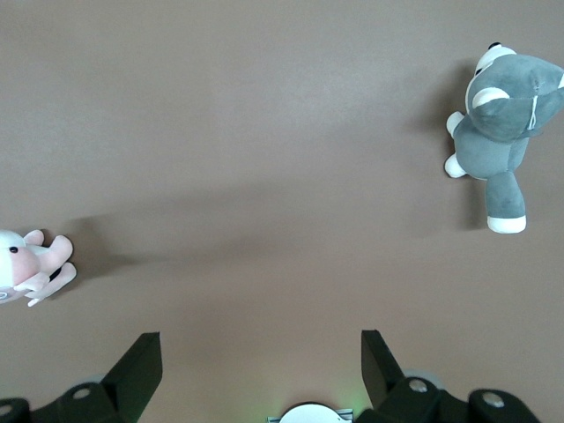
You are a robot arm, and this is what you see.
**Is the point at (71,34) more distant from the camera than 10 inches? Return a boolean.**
true

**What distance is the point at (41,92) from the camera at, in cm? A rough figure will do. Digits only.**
59

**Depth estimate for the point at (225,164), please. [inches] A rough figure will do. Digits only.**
24

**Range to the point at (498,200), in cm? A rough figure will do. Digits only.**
52

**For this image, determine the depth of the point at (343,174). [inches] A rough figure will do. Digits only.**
24

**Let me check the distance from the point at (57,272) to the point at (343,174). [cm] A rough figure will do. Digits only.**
55

